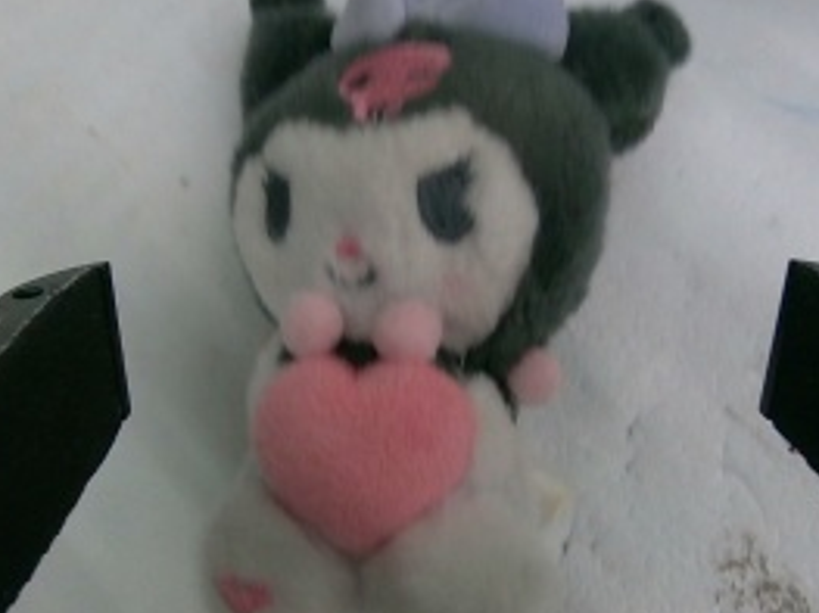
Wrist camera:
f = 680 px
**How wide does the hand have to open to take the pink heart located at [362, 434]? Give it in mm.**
26 millimetres

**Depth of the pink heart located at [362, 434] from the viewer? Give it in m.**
0.09 metres

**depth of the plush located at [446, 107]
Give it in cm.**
10 centimetres

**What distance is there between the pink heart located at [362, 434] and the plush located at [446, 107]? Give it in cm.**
5 centimetres

